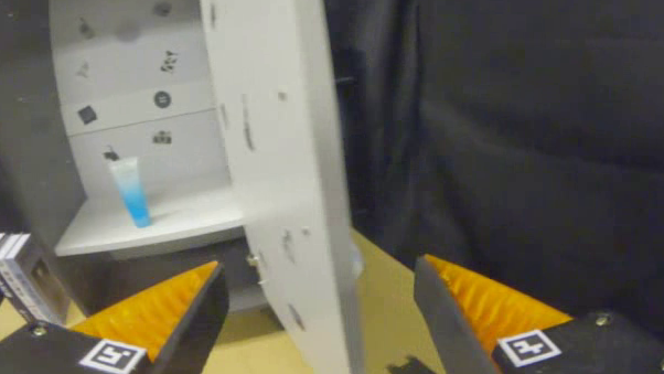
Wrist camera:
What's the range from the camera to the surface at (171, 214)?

58 cm

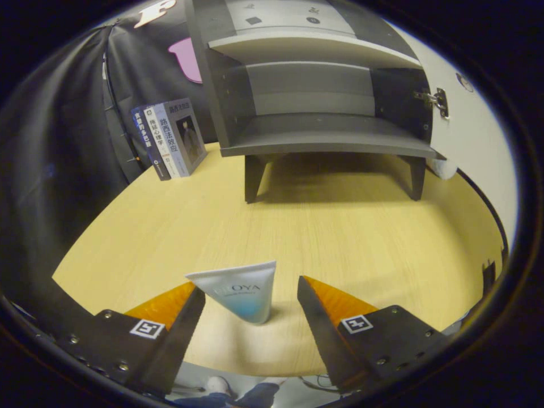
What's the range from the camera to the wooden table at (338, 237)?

25 cm

